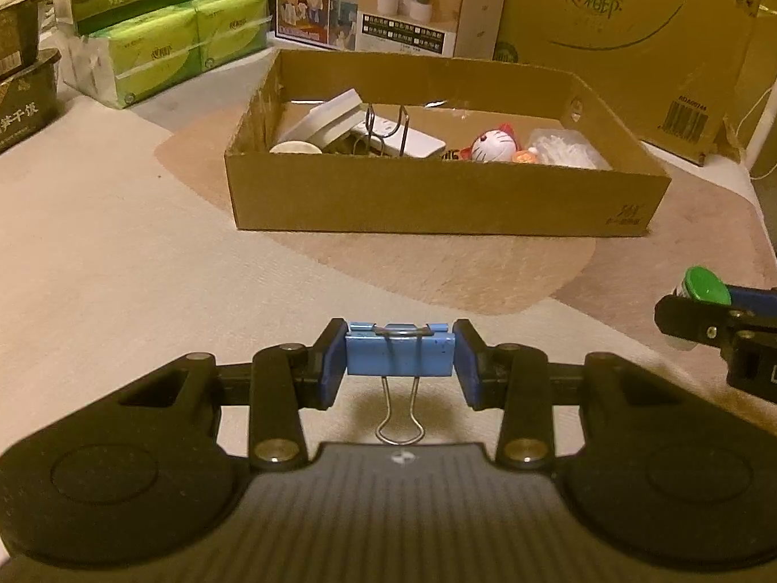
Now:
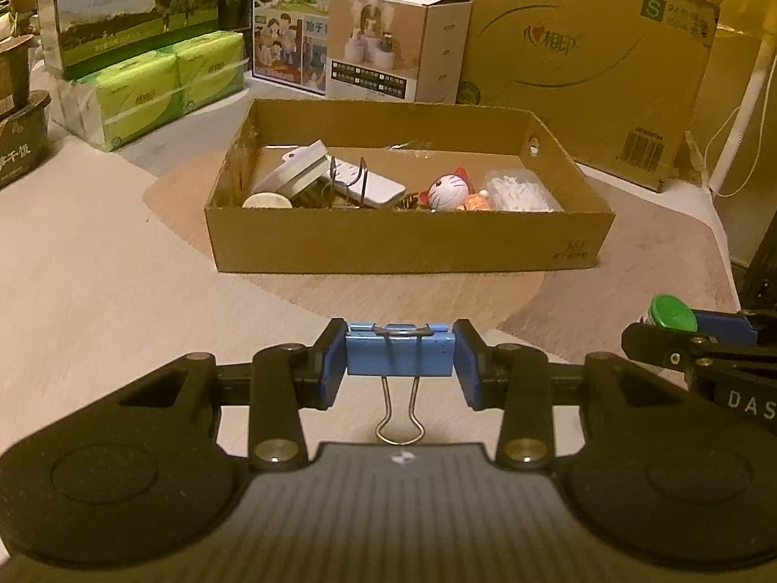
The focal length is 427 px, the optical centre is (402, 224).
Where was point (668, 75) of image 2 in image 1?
[713, 43]
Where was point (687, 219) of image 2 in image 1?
[731, 195]
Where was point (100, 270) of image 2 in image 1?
[105, 229]
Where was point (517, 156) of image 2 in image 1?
[558, 120]
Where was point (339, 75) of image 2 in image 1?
[371, 29]
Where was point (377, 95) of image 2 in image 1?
[412, 49]
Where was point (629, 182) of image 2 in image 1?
[670, 153]
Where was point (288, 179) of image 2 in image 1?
[317, 128]
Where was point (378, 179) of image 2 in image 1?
[416, 134]
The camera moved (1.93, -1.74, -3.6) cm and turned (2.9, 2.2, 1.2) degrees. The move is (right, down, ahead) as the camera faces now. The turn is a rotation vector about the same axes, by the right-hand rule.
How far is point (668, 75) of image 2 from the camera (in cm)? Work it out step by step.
In image 1: (713, 43)
Lens distortion: too large to triangulate
Depth by eye ~ 43.5 cm
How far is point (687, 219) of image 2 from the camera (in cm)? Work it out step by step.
In image 1: (731, 195)
Lens distortion: too large to triangulate
Depth by eye ~ 47.4 cm
